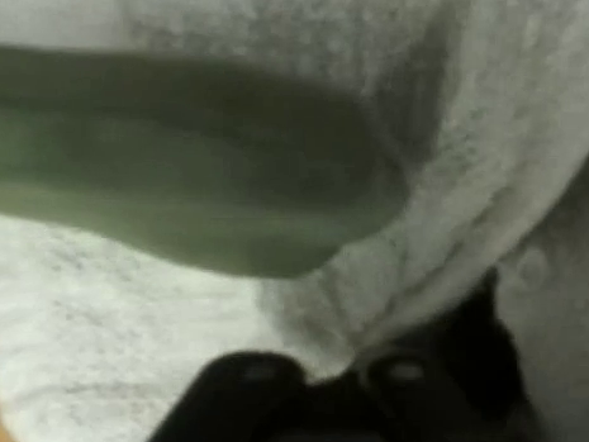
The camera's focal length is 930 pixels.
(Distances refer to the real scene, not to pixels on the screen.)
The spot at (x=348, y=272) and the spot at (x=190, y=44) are 4.1 centimeters apart.
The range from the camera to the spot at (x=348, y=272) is 13.9 centimeters.
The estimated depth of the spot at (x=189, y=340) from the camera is 16.0 centimeters.
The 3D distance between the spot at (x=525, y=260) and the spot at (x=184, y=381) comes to 6.4 centimeters.
